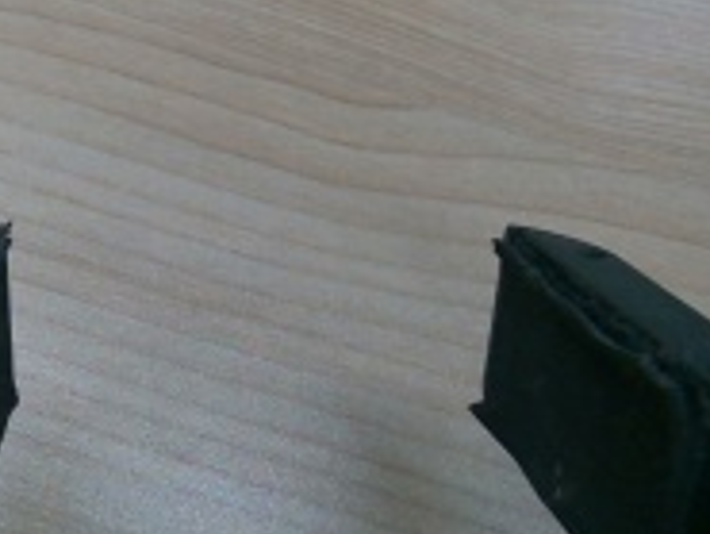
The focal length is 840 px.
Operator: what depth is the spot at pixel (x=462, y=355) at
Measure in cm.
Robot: 13.7 cm
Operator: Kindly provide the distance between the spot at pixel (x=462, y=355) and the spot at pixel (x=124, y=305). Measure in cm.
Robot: 5.3 cm
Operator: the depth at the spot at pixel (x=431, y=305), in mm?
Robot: 140 mm
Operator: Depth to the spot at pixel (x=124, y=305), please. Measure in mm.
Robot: 128 mm
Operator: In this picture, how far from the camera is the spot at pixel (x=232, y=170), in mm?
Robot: 144 mm
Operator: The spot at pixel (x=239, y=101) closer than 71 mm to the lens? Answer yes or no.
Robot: no
